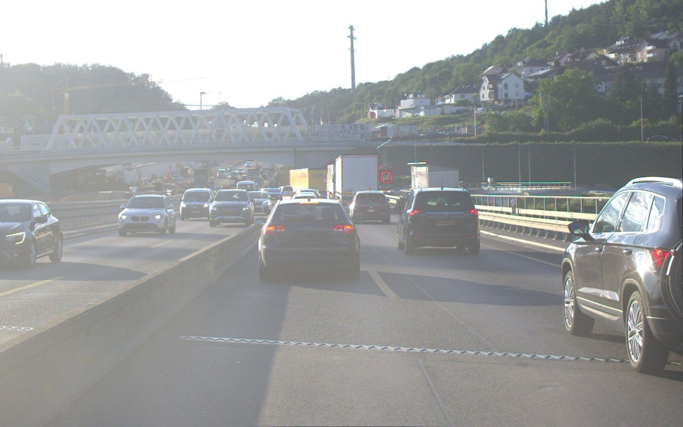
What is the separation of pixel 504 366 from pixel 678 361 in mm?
1893

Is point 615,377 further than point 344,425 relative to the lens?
Yes

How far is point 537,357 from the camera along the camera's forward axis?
11091mm

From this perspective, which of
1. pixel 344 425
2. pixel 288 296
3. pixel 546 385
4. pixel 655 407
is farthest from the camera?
pixel 288 296

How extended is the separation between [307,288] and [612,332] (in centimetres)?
824

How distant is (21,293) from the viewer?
18904 mm

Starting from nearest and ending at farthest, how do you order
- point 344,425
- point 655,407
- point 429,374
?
point 344,425 < point 655,407 < point 429,374

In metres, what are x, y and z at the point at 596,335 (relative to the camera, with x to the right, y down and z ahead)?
(2.48, 1.21, 11.80)

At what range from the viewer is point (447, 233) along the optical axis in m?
28.4

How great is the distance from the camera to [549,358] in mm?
11066

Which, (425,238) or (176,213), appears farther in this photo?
(176,213)

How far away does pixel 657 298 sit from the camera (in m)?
9.65

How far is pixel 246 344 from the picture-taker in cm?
1234

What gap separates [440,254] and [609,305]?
59.2 ft

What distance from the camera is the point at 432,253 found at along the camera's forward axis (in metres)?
28.4

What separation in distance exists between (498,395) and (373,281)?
1119 cm

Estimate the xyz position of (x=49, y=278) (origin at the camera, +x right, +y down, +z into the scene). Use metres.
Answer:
(-5.26, 1.24, 22.15)

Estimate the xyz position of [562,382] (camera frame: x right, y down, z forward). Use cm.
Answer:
(181, 139, 988)

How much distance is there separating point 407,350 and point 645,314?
8.78ft

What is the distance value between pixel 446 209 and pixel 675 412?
66.0 feet

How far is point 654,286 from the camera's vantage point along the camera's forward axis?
969 centimetres

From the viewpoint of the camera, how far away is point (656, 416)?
8348 mm

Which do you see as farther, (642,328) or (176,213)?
(176,213)
